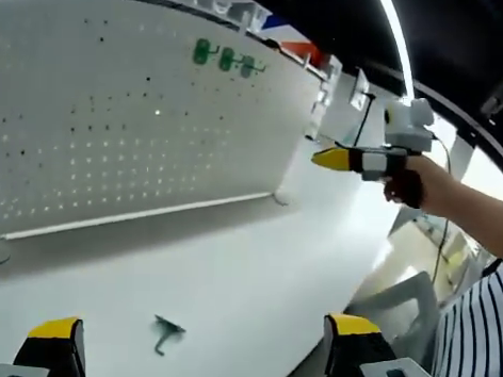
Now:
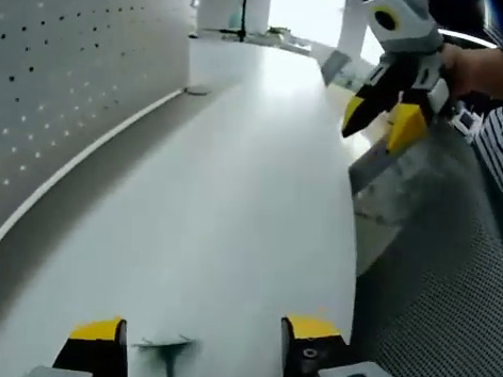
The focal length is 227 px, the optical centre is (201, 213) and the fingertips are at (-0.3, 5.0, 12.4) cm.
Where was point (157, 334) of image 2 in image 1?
[169, 318]
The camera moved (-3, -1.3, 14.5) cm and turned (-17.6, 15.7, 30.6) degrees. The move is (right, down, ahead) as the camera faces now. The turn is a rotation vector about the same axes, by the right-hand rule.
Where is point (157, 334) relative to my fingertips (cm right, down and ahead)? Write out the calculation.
Same point in image 1: (169, 318)
Lens distortion: significant, but it mostly cancels in the depth
Corrected for the turn = (169, 318) rotated by (17.6, -15.7, -30.6) degrees = (150, 264)
Parallax in y = 264 - 334 = -70 px
Pixels from centre = 264 - 213 = 51 px
Depth = (focal length · move down - pixels from centre · move ahead) / parallax = (227 · (-1.3) - 51 · 14.5) / (-70) = (-295.1 - 739.5) / (-70) = -1034.6 / (-70) = 14.8 cm
Right of the camera ≈ -3.3 cm
Down from the camera ≈ 8.9 cm
From the fingertips = (right, down, depth) - fingertips = (-3.3, 8.9, 14.8) - (-0.3, 5.0, 12.4) = (-3.0, 3.9, 2.4) cm
If I closed now, would that point be between the fingertips? no
